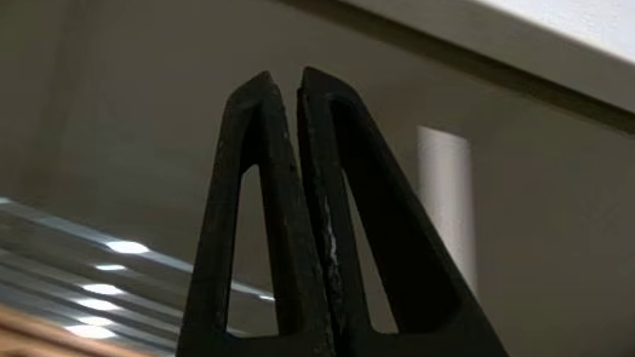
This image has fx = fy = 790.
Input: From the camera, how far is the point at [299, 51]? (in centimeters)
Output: Roughly 58.4 centimeters
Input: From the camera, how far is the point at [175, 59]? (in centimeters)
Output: Roughly 60.5 centimeters
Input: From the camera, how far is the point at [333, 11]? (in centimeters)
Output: Roughly 55.4 centimeters
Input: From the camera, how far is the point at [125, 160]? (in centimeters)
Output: Roughly 70.6 centimeters
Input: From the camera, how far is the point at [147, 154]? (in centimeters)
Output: Roughly 69.7 centimeters
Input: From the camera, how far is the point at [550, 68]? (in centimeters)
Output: Roughly 54.7 centimeters
